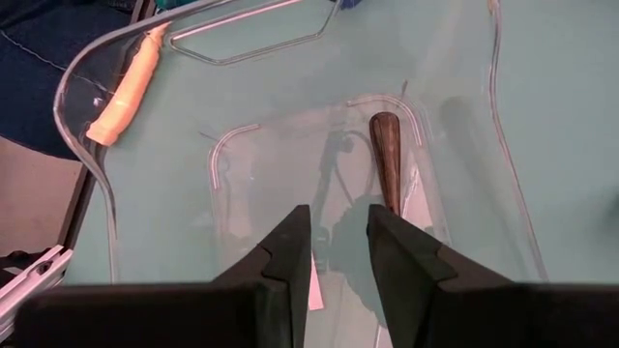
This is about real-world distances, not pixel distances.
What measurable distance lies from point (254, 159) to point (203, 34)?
0.363ft

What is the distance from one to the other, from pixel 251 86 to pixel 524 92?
0.180 meters

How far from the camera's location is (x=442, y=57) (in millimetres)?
206

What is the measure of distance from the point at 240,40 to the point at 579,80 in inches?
8.88

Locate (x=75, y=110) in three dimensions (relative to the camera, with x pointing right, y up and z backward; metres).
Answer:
(-0.184, 0.050, -0.247)

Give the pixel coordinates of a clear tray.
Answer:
(82, 126)

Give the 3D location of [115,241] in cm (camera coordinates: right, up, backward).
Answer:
(-14.5, -5.1, -23.6)

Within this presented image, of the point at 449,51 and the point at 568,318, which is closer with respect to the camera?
the point at 568,318

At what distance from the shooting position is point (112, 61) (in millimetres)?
251

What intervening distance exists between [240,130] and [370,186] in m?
0.101

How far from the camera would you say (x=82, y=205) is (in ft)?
0.815

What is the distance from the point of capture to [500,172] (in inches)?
7.47

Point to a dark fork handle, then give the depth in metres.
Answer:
[388,159], 0.200 metres

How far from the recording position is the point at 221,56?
0.786ft

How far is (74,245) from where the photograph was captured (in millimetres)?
244

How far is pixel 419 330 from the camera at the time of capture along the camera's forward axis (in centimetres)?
6.8

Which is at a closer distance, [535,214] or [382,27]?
[535,214]

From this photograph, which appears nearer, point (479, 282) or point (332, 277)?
point (479, 282)

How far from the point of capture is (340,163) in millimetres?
210
